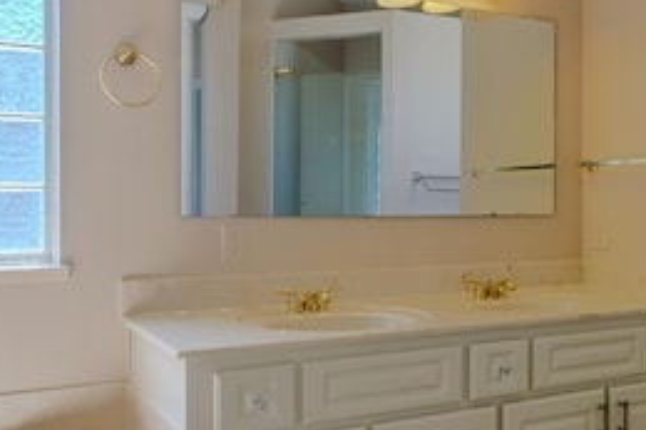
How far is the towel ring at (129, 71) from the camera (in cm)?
206.7
